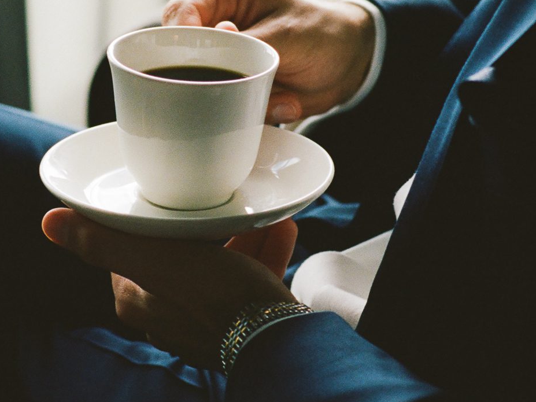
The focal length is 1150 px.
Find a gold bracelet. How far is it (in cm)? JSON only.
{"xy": [252, 325], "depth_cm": 52.5}
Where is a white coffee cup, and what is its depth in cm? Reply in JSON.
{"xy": [191, 113], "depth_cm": 51.7}
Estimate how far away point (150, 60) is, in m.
0.562
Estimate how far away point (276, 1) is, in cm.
71.5
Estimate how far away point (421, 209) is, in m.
0.537
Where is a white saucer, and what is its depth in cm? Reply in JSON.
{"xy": [132, 212], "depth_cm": 54.2}
